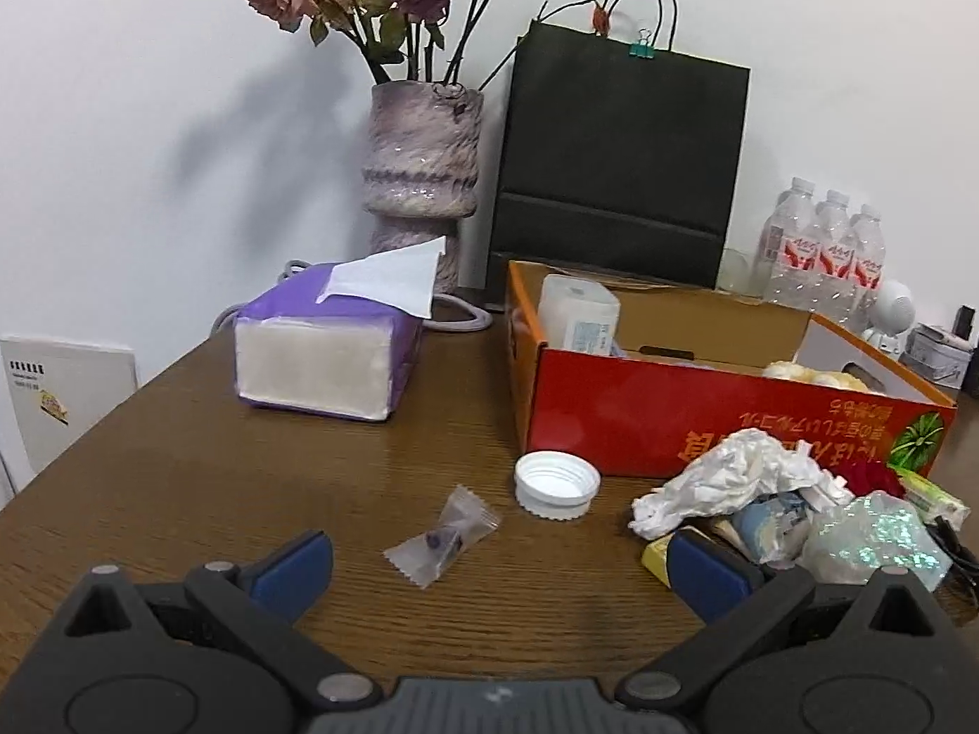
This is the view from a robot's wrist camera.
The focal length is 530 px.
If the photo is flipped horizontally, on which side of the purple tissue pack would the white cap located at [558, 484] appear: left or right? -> Left
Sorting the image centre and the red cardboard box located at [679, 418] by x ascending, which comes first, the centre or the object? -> The centre
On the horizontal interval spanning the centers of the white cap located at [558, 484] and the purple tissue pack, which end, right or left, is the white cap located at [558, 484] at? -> Right
